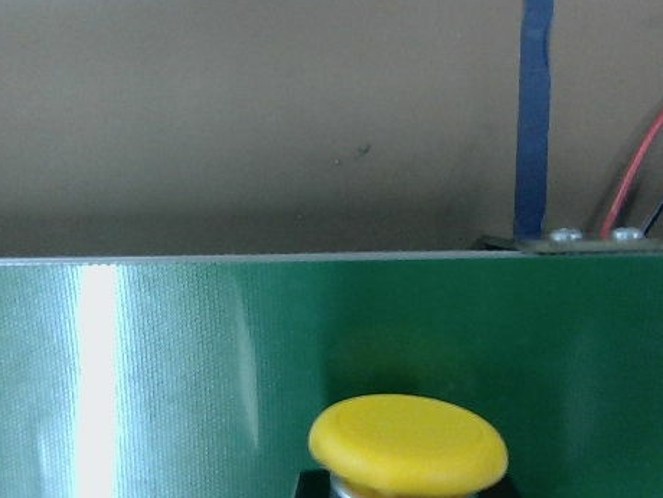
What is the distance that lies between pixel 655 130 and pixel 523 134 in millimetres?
42

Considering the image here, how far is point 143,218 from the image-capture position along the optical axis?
233 mm

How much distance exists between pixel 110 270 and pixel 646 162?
0.558 feet

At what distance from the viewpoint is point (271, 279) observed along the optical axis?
161 mm

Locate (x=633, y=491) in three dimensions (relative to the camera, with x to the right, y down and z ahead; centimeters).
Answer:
(7.3, 5.9, 15.8)

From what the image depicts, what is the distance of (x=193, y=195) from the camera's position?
232mm

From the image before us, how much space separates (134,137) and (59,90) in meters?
0.030

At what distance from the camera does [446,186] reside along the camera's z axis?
0.225 metres

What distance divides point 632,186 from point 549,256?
8.3 cm

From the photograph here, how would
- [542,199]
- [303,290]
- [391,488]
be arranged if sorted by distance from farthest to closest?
[542,199], [303,290], [391,488]

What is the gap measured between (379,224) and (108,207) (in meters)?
0.093

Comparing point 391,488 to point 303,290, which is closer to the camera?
point 391,488

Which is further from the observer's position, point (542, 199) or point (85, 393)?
point (542, 199)

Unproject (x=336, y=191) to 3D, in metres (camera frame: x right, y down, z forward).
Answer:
(0.002, -0.019, 0.228)

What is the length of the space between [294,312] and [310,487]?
40mm

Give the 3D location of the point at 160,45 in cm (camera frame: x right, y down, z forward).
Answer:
(-5.7, -6.8, 23.0)

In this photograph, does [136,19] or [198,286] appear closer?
[198,286]

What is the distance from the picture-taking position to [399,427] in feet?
0.470

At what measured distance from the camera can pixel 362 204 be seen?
227mm

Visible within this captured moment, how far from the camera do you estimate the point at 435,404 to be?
6.05 inches

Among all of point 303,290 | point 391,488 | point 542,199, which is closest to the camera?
point 391,488

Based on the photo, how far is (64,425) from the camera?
0.167 metres

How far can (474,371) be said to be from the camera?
0.522 feet
